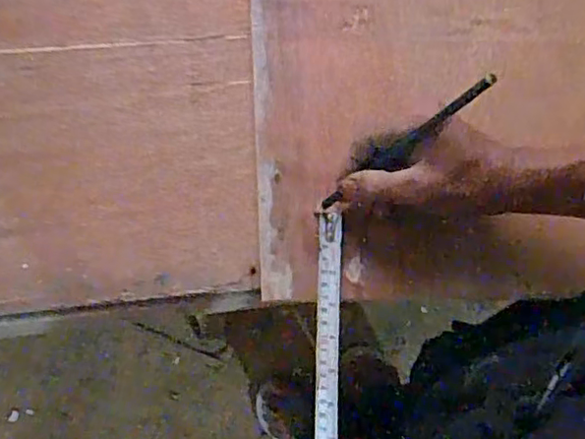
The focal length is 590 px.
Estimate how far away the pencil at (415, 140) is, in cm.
42.4
